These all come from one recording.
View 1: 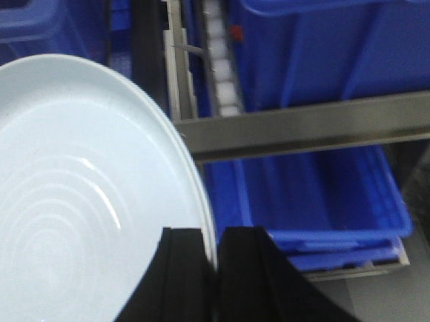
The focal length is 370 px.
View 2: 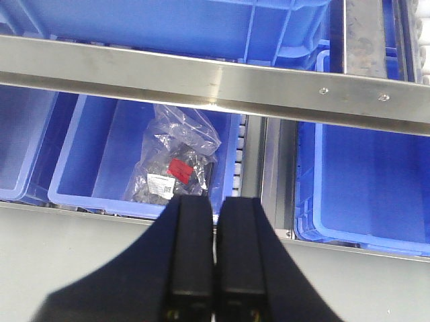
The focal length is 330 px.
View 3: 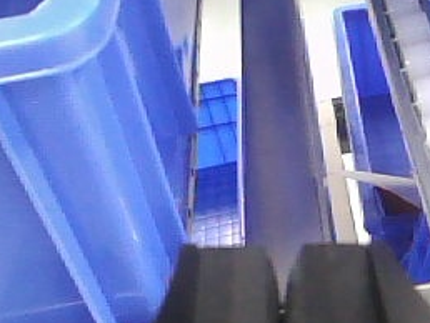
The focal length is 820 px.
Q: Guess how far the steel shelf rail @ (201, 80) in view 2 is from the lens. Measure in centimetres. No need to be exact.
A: Roughly 34 cm.
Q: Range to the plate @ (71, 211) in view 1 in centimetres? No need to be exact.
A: Roughly 15 cm from the viewpoint.
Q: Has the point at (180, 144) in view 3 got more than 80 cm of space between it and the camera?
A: no
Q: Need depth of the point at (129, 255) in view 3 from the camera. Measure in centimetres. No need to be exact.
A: Estimated at 32 cm.
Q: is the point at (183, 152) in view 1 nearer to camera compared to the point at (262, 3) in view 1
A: yes
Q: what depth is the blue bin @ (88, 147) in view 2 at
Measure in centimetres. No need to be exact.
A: Estimated at 78 cm.
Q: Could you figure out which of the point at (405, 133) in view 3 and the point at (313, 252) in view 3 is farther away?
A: The point at (405, 133) in view 3, it's more distant.
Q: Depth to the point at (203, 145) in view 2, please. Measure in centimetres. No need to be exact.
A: Roughly 78 cm from the viewpoint.
